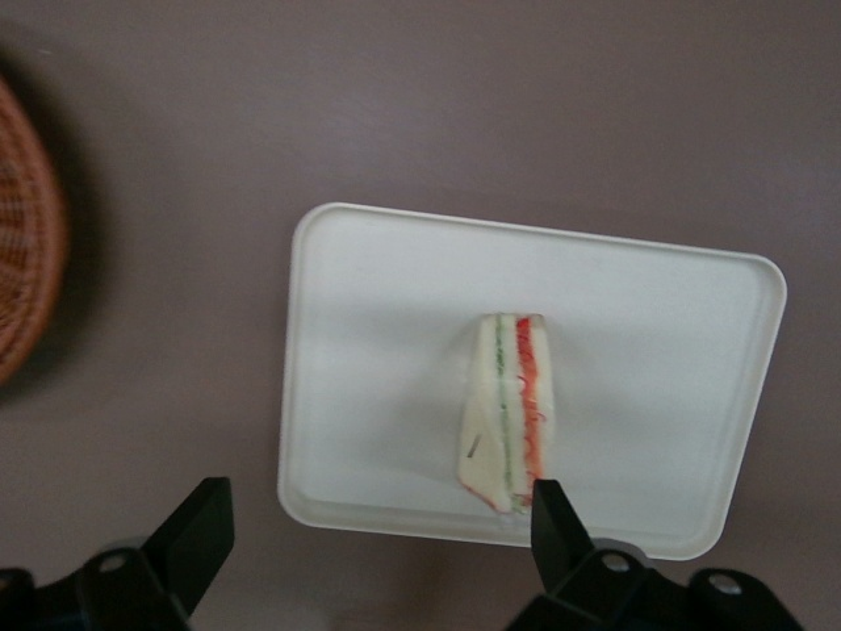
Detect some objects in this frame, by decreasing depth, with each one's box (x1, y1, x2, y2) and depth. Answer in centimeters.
white rectangular tray: [279, 204, 786, 559]; 40.5 cm
brown wicker basket: [0, 78, 67, 383]; 32.2 cm

